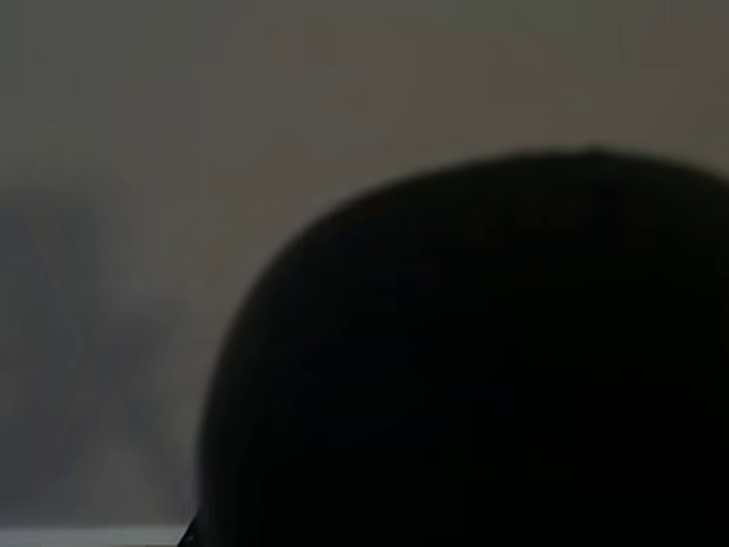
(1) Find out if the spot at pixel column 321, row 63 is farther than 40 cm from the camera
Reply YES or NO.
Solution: NO
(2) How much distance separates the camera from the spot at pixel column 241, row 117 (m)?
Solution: Depth: 0.279 m.
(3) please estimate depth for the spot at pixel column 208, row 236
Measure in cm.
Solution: 32.6 cm.
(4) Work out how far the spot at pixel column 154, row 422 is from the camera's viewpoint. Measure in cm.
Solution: Its depth is about 45.2 cm.
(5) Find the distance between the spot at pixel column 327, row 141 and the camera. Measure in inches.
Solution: Maybe 11.3 in.
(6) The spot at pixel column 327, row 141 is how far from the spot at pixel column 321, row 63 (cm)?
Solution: roughly 3.1 cm
